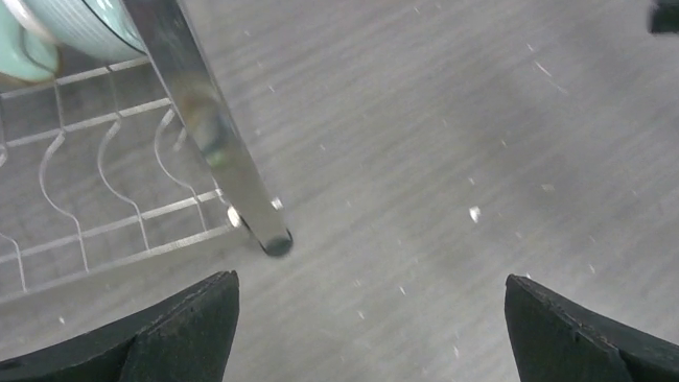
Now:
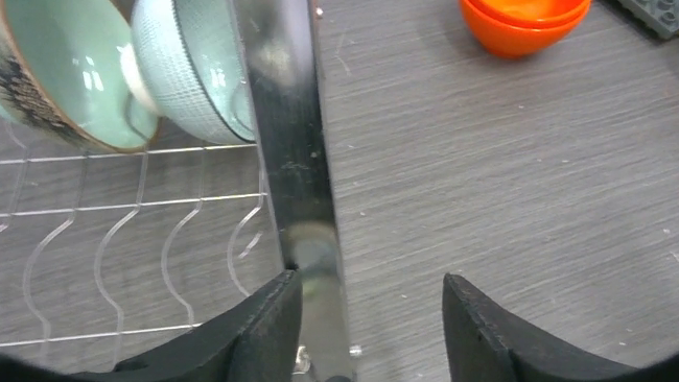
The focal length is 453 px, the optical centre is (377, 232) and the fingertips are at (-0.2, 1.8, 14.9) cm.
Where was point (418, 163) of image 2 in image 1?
[310, 34]
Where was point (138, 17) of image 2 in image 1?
out of view
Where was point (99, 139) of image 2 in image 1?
[6, 73]
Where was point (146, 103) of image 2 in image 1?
[40, 34]
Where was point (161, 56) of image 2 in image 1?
out of view
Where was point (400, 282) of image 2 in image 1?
[316, 136]
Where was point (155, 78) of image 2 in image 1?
[40, 6]
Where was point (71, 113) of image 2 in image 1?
out of view
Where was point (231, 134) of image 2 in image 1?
[129, 48]
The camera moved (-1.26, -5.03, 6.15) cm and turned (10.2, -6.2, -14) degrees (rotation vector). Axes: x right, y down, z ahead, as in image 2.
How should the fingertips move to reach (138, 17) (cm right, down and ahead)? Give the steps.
In image 1: out of view, so can't triangulate
Estimated depth ≈ 24.3 cm
Right of the camera ≈ -13.0 cm
Down from the camera ≈ -11.7 cm
Offset = (right, down, depth) − fingertips = (-13.0, -11.7, 24.3) − (-0.2, 1.8, 14.9) = (-12.8, -13.5, 9.4) cm
Is that point where the fingertips would close? no
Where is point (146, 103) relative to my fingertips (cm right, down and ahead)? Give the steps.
In image 1: (40, 34)
Lens distortion: too large to triangulate
Estimated depth ≈ 29.2 cm
Right of the camera = (x − centre x) × depth / focal length = (146 − 377) × 29.2 / 453 = -14.9 cm
Down from the camera = (y − centre y) × depth / focal length = (103 − 232) × 29.2 / 453 = -8.3 cm
Offset = (right, down, depth) − fingertips = (-14.9, -8.3, 29.2) − (-0.2, 1.8, 14.9) = (-14.7, -10.1, 14.3) cm
Is that point where the fingertips would close? no
